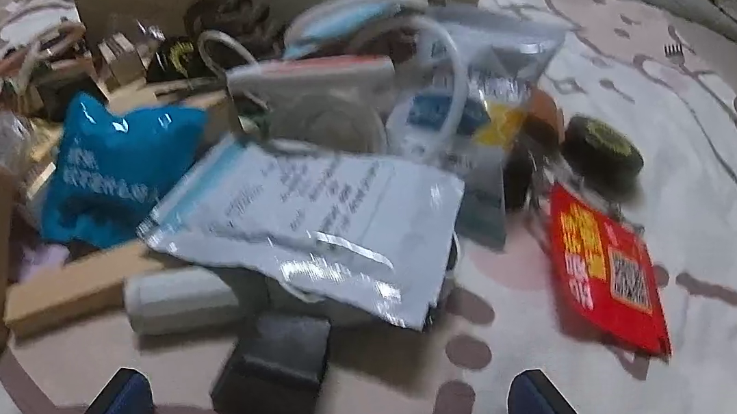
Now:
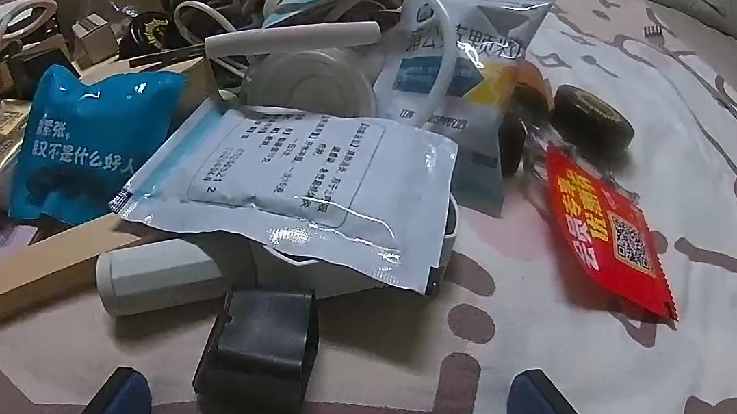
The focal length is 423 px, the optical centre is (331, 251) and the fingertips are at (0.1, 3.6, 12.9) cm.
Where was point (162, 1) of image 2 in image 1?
[186, 28]
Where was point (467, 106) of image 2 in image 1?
[474, 146]
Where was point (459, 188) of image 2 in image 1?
[464, 225]
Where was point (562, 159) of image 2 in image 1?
[566, 195]
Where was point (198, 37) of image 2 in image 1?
[222, 67]
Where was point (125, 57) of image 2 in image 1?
[151, 83]
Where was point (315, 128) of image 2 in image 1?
[329, 166]
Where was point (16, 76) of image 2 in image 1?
[46, 99]
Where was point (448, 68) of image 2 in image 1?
[458, 108]
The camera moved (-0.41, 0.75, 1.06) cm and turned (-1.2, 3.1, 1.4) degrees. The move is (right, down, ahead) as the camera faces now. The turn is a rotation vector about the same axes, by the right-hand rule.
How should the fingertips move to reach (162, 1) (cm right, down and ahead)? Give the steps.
Match in image 1: (186, 28)
Lens distortion: too large to triangulate
Depth by eye ≈ 17.7 cm
Right of the camera ≈ -8.7 cm
Down from the camera ≈ -12.8 cm
Offset = (right, down, depth) - fingertips = (-8.7, -12.8, 17.7) - (0.1, 3.6, 12.9) = (-8.8, -16.4, 4.8) cm
Between the fingers? no
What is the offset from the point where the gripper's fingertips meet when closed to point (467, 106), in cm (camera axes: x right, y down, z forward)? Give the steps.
Match in image 1: (474, 146)
Lens distortion: too large to triangulate
Depth by eye ≈ 13.7 cm
Right of the camera ≈ 4.7 cm
Down from the camera ≈ -5.1 cm
Offset = (right, down, depth) - fingertips = (4.7, -5.1, 13.7) - (0.1, 3.6, 12.9) = (4.6, -8.7, 0.8) cm
Between the fingers? no
